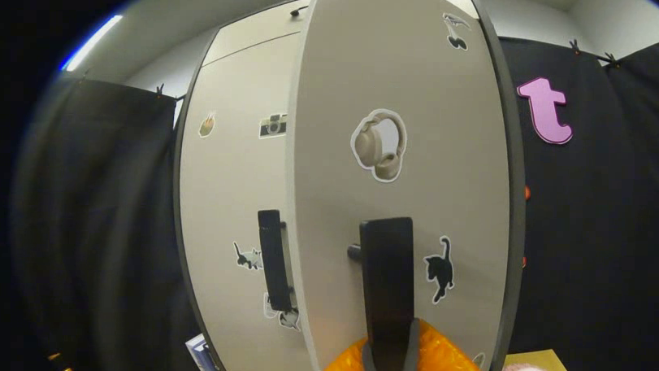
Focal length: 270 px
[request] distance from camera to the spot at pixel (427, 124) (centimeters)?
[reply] I'd estimate 14.9cm.
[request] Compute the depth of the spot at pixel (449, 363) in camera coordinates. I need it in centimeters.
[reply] About 7.4cm from the camera.
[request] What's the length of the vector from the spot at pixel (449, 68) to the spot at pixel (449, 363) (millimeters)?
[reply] The distance is about 206mm.
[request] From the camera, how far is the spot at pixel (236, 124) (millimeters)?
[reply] The spot at pixel (236, 124) sits about 210mm away.
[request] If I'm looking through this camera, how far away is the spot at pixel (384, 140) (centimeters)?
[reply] Depth: 13.7cm.
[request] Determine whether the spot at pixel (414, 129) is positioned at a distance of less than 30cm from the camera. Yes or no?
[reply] yes
